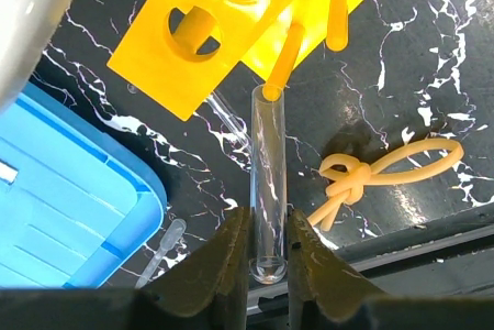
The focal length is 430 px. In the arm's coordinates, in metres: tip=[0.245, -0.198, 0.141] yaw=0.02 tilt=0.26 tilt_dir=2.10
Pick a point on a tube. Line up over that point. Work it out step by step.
Tube: at (268, 162)
Spot straight below the gripper: (268, 213)
Offset right in the picture ~ -0.001 m
Offset up in the picture ~ 0.016 m
Picture right, in the arm's axes = (cos(yaw), sin(yaw)) = (cos(0.02), sin(0.02)) = (1.000, 0.020)
Picture up, in the arm's axes = (-sin(yaw), cos(yaw)) = (-0.020, 1.000)
Move = offset right * picture right + offset up * picture up = -0.001 * (1.000, 0.020) + 0.016 * (-0.020, 1.000) = (-0.001, 0.016) m
Target = tip + move = (0.245, -0.198) + (-0.001, 0.016) = (0.244, -0.182) m
Length of the move = sqrt((-0.001)**2 + 0.016**2) = 0.016 m
Already lined up (within 0.02 m)? 0.016 < 0.02, so yes
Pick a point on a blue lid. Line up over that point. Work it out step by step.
Blue lid: at (38, 202)
Spot straight below the gripper: (268, 213)
Offset right in the picture ~ -0.210 m
Offset up in the picture ~ -0.139 m (measured in the arm's xy plane; from this camera angle, the point appears above the landing spot)
Picture right, in the arm's axes = (cos(yaw), sin(yaw)) = (cos(0.02), sin(0.02)) = (1.000, 0.020)
Picture up, in the arm's axes = (-sin(yaw), cos(yaw)) = (-0.020, 1.000)
Move = offset right * picture right + offset up * picture up = -0.210 * (1.000, 0.020) + (-0.139) * (-0.020, 1.000) = (-0.207, -0.143) m
Target = tip + move = (0.245, -0.198) + (-0.207, -0.143) = (0.038, -0.341) m
Length of the move = sqrt((-0.207)**2 + (-0.143)**2) = 0.252 m
Already lined up (within 0.02 m)? 0.252 >= 0.02, so no
